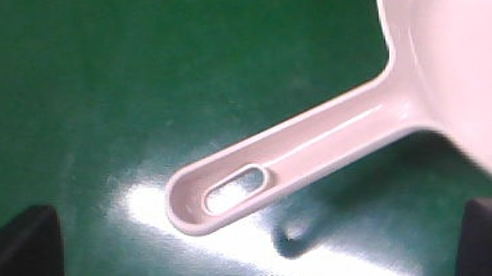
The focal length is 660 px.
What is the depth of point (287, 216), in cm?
36.7
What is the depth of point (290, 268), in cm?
35.7
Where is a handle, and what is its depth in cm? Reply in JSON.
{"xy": [215, 191], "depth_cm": 29.6}
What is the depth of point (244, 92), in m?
0.401
